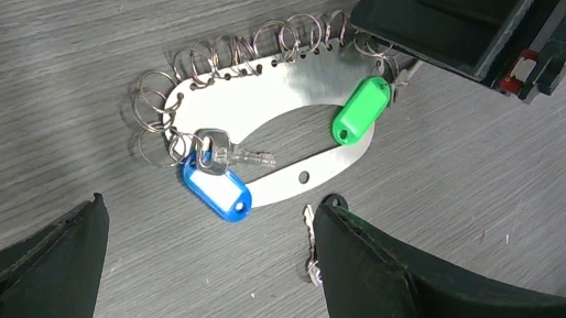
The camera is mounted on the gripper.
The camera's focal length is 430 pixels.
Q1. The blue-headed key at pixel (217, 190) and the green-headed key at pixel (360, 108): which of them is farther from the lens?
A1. the green-headed key

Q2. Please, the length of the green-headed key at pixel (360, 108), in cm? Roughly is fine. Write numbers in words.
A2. five centimetres

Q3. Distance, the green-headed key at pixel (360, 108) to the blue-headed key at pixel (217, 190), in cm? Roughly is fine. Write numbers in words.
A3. eleven centimetres

